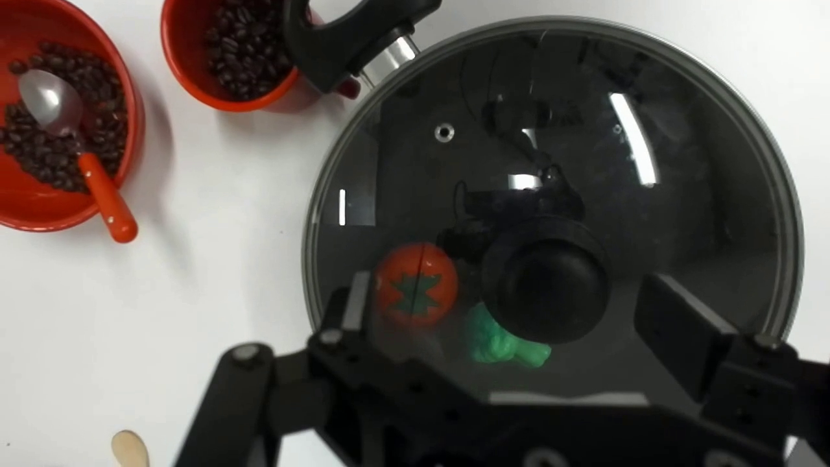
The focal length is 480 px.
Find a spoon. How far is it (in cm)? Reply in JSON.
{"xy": [128, 445], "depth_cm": 41.8}
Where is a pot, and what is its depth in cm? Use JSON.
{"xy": [554, 183], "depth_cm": 23.7}
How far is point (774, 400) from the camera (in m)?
0.090
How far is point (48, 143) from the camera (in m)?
0.367
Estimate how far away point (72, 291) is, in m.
0.402
